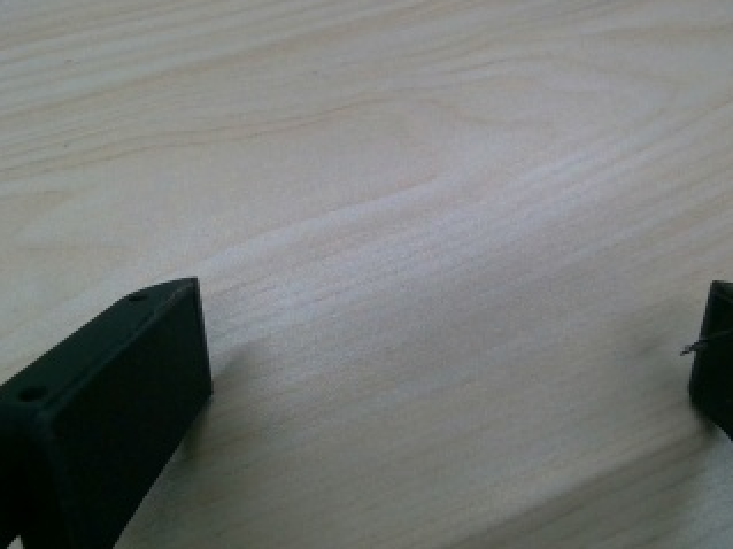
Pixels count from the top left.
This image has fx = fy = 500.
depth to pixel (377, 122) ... 14 cm
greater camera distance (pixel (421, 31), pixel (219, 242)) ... pixel (421, 31)
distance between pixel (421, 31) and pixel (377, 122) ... 4 cm
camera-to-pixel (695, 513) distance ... 9 cm
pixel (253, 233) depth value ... 12 cm
